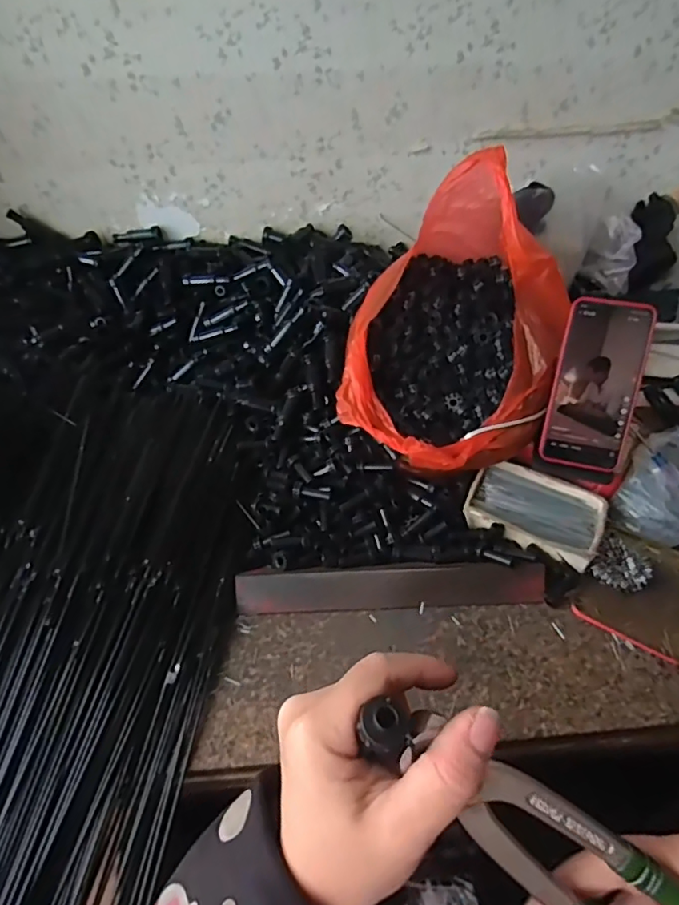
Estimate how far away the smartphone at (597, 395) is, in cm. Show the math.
Edge pixels: (617, 299), (577, 469)
Physical span parallel to the image plane ≈ 17.2 cm
Span in the image = √((617 − 577)² + (469 − 299)²) = 175 px
Focal length ≈ 540 px
Depth = focal length × physical span / span in the image = 540 × 17.2 / 175 = 53.1 cm
